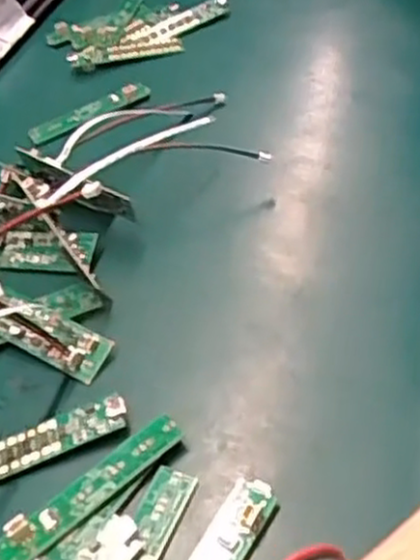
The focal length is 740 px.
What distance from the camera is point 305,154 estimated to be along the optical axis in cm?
43.9

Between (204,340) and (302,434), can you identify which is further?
(204,340)

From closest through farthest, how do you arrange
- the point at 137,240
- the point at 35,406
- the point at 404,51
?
1. the point at 35,406
2. the point at 137,240
3. the point at 404,51

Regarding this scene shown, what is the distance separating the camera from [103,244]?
16.33 inches

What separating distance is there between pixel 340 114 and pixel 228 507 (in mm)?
256

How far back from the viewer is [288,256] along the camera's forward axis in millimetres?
392

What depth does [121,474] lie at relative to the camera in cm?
32.0

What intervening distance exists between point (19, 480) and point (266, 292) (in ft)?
0.462

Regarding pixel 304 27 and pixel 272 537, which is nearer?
pixel 272 537

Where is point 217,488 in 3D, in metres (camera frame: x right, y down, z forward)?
(0.004, 0.084, 0.316)

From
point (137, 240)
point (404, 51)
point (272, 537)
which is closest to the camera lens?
point (272, 537)

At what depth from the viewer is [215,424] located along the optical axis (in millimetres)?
335

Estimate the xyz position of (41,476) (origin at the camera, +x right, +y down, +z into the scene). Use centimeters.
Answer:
(-6.9, 8.0, 32.8)

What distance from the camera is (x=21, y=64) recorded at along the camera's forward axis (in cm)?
56.6

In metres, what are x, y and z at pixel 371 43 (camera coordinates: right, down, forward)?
(0.112, -0.164, 0.494)

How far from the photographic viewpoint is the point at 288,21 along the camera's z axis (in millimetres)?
545

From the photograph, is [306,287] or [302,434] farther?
[306,287]

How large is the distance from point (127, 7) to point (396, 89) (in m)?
0.237

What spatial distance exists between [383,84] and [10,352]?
279 millimetres

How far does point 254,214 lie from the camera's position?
1.395 ft

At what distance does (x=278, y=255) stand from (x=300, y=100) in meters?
0.135

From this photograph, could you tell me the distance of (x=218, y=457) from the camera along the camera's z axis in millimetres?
325

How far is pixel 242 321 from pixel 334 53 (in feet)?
0.756
